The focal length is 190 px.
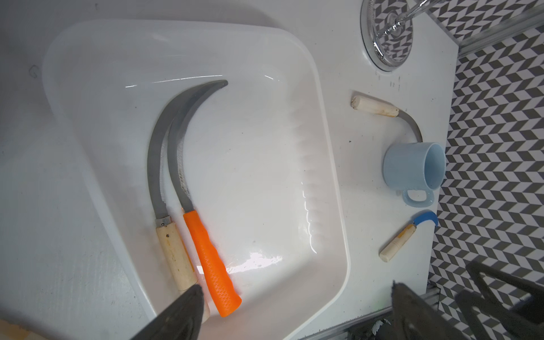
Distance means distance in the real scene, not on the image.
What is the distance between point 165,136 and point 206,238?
132 mm

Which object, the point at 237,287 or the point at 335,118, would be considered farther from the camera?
the point at 335,118

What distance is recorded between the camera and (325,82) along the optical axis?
34.2 centimetres

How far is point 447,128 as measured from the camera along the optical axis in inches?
21.73

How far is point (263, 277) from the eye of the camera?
309mm

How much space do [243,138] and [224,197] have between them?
8.5 cm

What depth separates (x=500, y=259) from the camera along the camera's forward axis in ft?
1.649

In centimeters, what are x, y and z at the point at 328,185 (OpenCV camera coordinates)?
(6.6, 0.7, 29.5)

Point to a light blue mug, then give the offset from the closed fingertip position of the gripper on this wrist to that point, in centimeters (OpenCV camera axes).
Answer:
(411, 167), offset (25.0, -7.6, 28.5)

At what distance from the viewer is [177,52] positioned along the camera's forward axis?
22.8cm

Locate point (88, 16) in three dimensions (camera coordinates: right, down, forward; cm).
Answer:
(-20.0, -15.6, 19.3)

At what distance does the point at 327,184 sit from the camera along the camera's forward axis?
295mm

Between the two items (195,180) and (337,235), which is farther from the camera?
(337,235)

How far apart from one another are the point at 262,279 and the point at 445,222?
630mm

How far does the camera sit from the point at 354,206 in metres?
0.401

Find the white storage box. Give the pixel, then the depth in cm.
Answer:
(264,176), 29.8 cm

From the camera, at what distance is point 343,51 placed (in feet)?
1.173

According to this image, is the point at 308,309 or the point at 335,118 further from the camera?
the point at 335,118

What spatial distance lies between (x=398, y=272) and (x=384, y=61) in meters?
0.471
